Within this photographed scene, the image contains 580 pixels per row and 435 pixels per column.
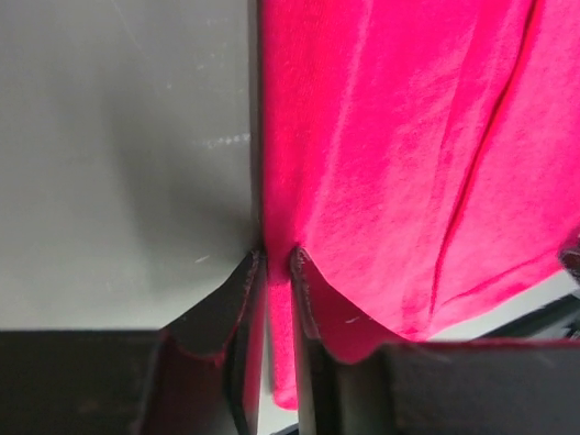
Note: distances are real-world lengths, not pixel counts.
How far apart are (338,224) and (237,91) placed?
0.066m

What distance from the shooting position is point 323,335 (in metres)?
0.076

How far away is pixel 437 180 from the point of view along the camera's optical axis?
17.1 cm

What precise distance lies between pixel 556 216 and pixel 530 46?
127 mm

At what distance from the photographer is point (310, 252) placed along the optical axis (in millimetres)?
156

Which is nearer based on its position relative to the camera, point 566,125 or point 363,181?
point 363,181

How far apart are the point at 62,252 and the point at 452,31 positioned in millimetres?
130

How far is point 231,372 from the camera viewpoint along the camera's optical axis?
0.059 metres

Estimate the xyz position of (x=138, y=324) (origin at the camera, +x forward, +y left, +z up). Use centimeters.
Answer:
(14.0, 5.0, -3.5)

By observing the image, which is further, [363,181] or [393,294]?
[393,294]

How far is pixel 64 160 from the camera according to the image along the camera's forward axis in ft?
0.319

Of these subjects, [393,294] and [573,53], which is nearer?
[573,53]

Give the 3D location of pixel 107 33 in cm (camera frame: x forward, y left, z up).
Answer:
(8.6, 3.8, 3.8)

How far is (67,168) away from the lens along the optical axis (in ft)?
0.324

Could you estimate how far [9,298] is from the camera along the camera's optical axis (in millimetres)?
111

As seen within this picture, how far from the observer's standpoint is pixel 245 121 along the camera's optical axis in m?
0.116

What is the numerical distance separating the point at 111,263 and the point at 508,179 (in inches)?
6.75
